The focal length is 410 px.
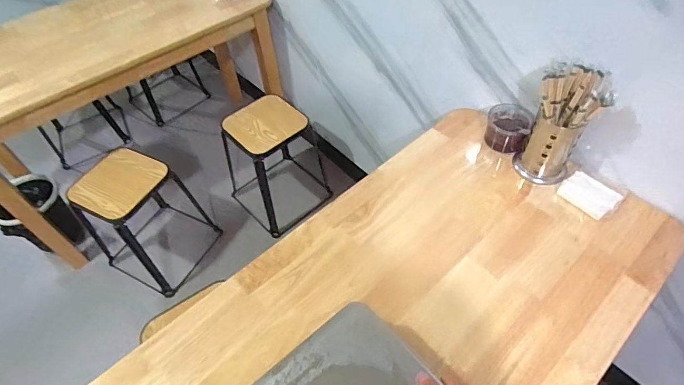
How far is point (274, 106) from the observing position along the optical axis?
1.657 m

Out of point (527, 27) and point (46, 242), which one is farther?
point (46, 242)

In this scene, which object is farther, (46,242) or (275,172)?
(275,172)

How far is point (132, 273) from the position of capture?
70.18 inches

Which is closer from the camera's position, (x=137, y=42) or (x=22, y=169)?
(x=137, y=42)

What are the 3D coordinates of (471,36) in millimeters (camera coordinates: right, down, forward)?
(333, -401, 1059)

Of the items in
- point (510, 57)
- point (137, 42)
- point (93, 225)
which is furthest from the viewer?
point (93, 225)

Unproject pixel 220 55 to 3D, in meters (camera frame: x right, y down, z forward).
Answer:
(-0.697, -0.784, 2.360)

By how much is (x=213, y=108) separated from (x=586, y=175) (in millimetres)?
2155

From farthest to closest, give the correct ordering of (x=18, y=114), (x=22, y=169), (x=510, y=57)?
(x=22, y=169) > (x=18, y=114) > (x=510, y=57)

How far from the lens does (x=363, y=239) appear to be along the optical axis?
0.897 meters

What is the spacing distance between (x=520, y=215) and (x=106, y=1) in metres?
1.897

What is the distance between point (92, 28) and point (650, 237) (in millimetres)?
2045

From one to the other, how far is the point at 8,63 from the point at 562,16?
1.722 m

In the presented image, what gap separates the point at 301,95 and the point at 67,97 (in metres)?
0.964

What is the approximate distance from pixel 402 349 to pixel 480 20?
81.2 centimetres

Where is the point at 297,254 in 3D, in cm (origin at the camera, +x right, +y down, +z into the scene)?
(-9.3, 13.2, 87.6)

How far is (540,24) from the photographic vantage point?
929 mm

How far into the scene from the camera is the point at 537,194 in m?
0.944

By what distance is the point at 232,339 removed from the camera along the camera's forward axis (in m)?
0.764

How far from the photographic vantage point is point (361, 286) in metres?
0.821

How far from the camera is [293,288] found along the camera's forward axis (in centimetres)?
82.5

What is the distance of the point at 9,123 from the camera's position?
128.0 centimetres
